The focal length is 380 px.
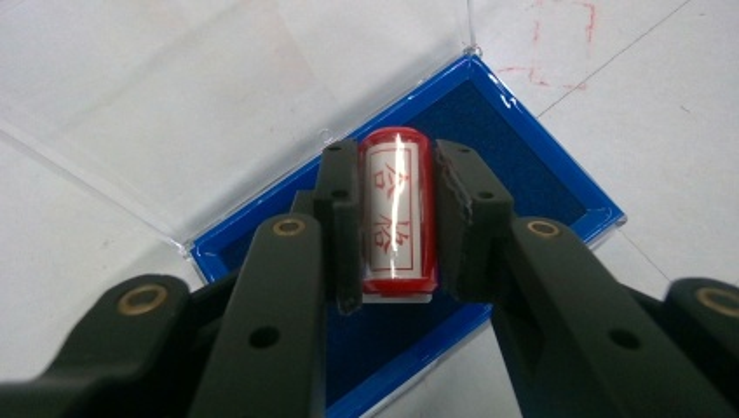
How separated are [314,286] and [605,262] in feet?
0.409

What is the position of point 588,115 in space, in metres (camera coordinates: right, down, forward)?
(0.090, -0.039, 0.155)

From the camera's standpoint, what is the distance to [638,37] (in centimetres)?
16.1

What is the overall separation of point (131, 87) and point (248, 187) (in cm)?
7.8

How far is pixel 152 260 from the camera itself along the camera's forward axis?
0.156 metres

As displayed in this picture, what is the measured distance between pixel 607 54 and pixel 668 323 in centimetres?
13.7

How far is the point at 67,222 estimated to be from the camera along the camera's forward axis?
162 mm

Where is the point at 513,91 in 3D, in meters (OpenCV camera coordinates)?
(0.061, -0.050, 0.160)

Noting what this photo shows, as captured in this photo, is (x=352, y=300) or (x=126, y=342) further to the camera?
(x=352, y=300)

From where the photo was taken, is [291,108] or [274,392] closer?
[274,392]

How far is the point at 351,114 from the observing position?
164 millimetres

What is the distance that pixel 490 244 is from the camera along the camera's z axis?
0.274 feet

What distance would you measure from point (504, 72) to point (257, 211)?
0.387 feet

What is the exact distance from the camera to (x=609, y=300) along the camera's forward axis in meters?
0.061

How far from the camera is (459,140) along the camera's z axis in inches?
5.57

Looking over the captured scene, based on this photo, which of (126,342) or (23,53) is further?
(23,53)

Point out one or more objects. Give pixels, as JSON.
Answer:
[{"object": "red cylindrical stamp", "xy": [398, 213]}]

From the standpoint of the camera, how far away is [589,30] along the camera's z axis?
0.163 metres
